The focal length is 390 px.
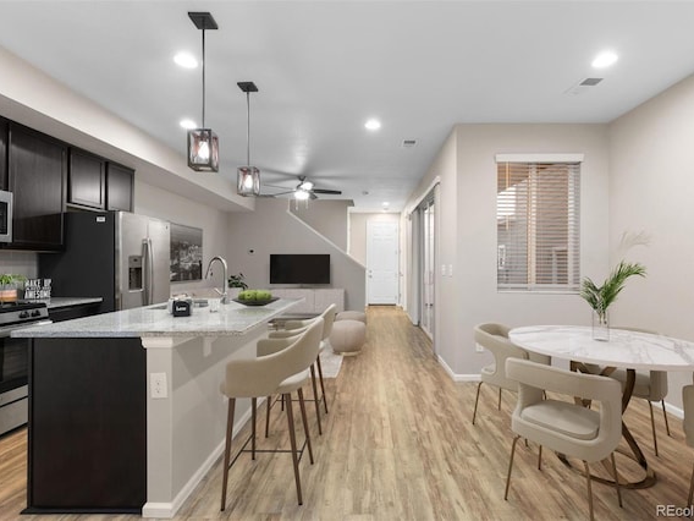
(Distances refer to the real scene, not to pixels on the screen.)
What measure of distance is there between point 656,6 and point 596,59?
58cm

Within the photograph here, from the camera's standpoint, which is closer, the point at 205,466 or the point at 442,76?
the point at 205,466

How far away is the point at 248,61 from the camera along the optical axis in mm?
2925

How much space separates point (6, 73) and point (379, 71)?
8.66ft

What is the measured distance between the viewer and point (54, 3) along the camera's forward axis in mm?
2256

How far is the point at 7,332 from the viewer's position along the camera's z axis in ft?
9.07

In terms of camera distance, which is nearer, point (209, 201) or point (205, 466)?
point (205, 466)

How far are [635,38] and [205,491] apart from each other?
3902 millimetres

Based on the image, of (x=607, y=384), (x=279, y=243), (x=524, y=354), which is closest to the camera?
(x=607, y=384)

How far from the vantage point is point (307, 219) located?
9626 mm

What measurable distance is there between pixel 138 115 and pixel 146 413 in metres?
3.13

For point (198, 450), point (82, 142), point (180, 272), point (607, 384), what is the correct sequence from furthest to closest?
point (180, 272) → point (82, 142) → point (198, 450) → point (607, 384)

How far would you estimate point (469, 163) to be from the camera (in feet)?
13.9

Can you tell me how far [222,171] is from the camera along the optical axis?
6.37 m

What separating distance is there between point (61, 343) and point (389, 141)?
3874 millimetres

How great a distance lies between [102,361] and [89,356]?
0.07m

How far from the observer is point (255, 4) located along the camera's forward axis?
2.29 m

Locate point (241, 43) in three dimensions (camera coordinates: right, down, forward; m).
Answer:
(-0.72, -1.48, 2.68)

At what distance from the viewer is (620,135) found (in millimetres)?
4038

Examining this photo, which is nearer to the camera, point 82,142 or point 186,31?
point 186,31

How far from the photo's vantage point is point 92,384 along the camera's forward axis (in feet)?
6.57

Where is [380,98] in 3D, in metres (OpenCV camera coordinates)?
(0.30, -1.46, 3.56)

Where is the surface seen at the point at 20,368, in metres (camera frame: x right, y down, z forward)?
(-2.44, 0.81, 2.92)
